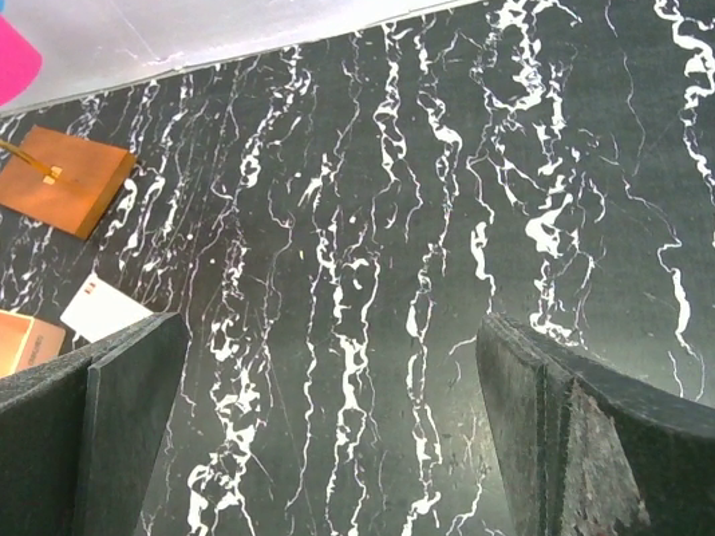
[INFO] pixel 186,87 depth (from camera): 26.7 in.
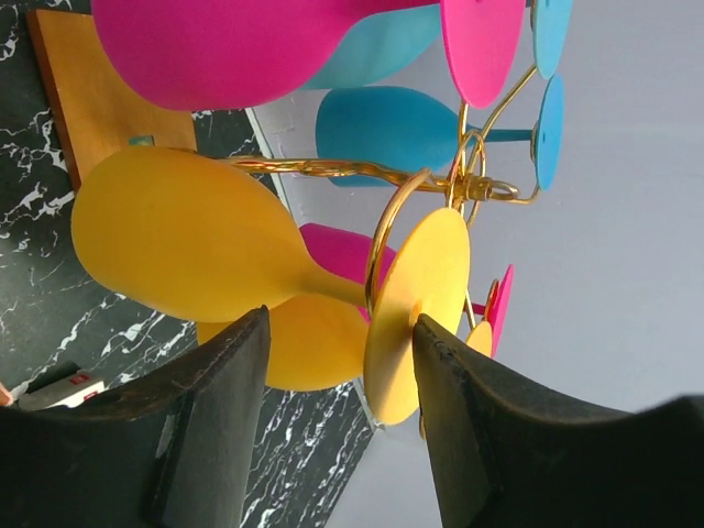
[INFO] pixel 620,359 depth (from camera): 21.0 in.
